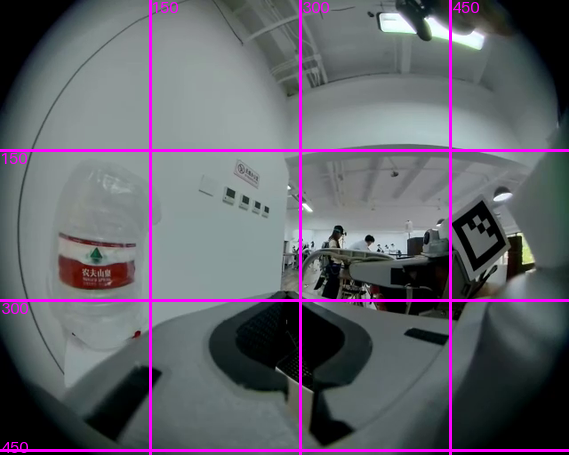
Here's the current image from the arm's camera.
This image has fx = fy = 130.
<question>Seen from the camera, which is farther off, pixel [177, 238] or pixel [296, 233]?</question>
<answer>pixel [296, 233]</answer>
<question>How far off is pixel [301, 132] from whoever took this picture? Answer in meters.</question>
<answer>1.4</answer>
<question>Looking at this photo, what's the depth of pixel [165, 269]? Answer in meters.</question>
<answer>0.4</answer>
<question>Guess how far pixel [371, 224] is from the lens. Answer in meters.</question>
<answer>4.1</answer>
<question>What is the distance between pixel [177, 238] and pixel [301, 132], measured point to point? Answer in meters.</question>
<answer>1.6</answer>
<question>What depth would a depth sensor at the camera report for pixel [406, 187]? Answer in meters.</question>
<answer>2.9</answer>
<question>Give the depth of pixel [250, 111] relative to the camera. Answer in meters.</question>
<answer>0.9</answer>
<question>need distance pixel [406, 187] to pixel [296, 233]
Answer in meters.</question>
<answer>3.8</answer>
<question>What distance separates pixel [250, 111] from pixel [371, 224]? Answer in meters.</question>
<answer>4.7</answer>
